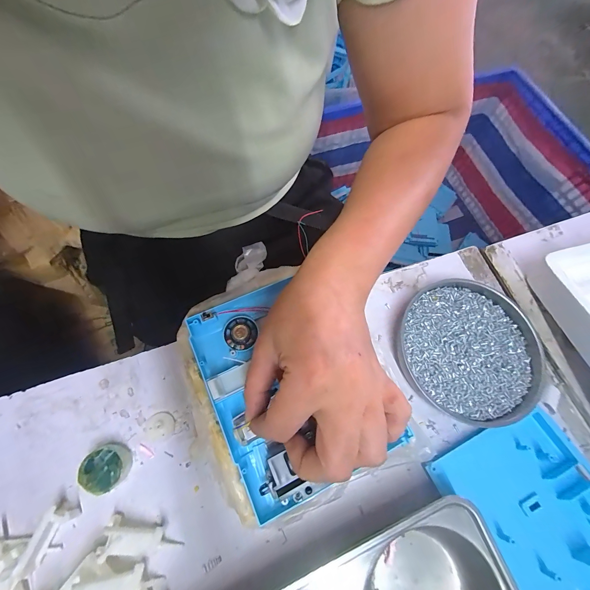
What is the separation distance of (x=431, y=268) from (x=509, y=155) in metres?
0.942

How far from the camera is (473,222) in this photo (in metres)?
1.149

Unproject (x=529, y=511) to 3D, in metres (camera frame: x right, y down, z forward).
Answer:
(0.194, 0.180, 0.235)

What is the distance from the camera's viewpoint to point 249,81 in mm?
177

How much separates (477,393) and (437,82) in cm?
27.6

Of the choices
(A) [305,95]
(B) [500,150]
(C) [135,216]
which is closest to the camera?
(A) [305,95]

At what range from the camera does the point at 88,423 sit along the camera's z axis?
246 millimetres

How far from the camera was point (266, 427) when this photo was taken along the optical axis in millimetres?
170

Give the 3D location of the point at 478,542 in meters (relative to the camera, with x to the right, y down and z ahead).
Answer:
(0.132, 0.178, 0.204)

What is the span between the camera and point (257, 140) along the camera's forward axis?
0.208 m

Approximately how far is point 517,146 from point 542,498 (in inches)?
41.90

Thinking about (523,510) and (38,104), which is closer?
(38,104)

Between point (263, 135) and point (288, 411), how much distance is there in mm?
189

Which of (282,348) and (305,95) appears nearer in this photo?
(282,348)

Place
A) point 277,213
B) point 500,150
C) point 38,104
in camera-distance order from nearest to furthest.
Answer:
point 38,104 → point 277,213 → point 500,150

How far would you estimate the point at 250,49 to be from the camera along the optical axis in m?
0.165

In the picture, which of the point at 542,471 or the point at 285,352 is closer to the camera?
the point at 285,352

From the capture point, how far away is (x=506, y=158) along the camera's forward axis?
0.952 m

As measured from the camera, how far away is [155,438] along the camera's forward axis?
245mm

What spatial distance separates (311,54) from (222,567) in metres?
0.377

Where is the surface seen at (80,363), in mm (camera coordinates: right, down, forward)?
(-588, 188, 775)

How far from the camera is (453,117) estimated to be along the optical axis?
0.803ft

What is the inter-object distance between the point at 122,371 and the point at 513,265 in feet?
1.393
